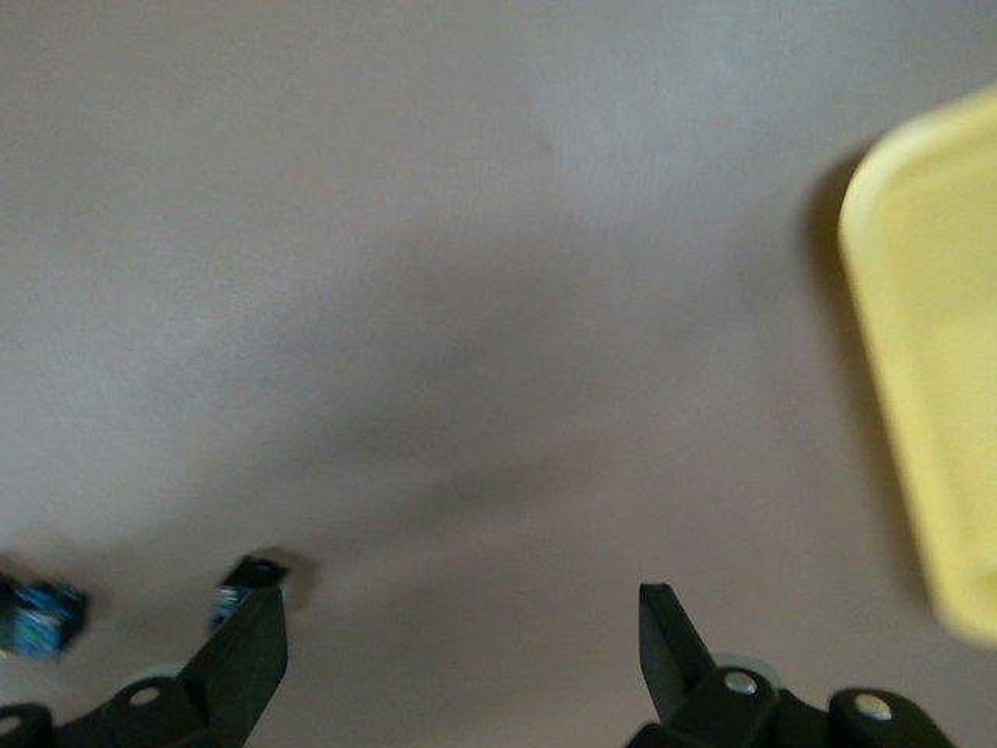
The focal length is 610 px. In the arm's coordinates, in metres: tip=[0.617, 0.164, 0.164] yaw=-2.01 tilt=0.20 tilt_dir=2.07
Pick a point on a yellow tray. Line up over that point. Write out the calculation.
Yellow tray: at (919, 211)
Where the gripper would land: (515, 402)
Error right in the picture: about 0.188 m
Error up in the picture: about 0.099 m
Picture right, in the arm's axes = (cos(yaw), sin(yaw)) = (cos(-2.01), sin(-2.01)) = (-0.425, -0.905)
Picture up, in the arm's axes = (-sin(yaw), cos(yaw)) = (0.905, -0.425)
Move = error right * picture right + error up * picture up = 0.188 * (-0.425, -0.905) + 0.099 * (0.905, -0.425) = (0.010, -0.212) m
Goal = tip + move = (0.617, 0.164) + (0.010, -0.212) = (0.627, -0.048) m
Distance to move = sqrt(0.010^2 + (-0.212)^2) = 0.212 m
Already lined up (within 0.02 m)? 0.212 >= 0.02, so no
